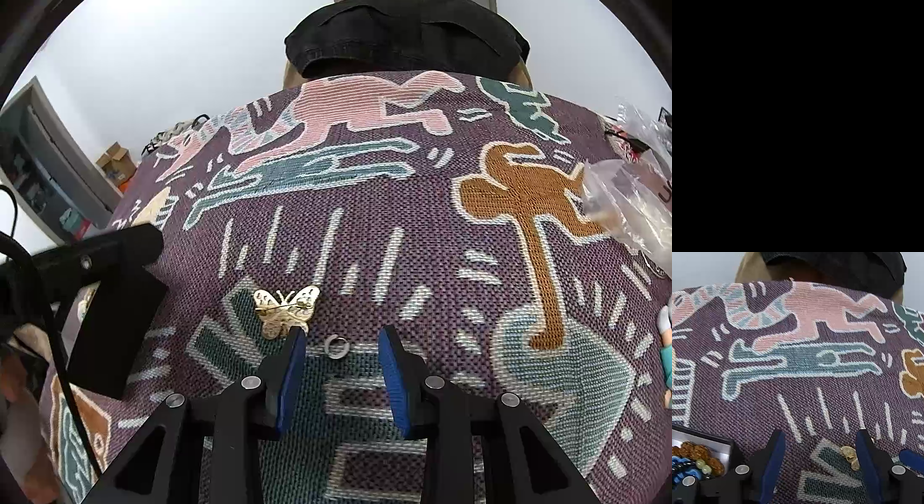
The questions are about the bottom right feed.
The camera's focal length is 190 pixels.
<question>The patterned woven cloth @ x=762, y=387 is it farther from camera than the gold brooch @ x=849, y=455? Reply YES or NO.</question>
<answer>YES</answer>
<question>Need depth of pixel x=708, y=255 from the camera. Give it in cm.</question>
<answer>About 112.7 centimetres</answer>
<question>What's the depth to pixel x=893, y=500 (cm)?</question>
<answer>About 5.5 centimetres</answer>
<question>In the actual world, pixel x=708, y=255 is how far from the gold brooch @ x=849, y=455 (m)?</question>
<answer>About 1.620 metres</answer>
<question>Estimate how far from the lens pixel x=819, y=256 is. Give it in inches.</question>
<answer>About 17.1 inches</answer>
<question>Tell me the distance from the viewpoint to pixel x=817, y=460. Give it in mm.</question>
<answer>About 177 millimetres</answer>
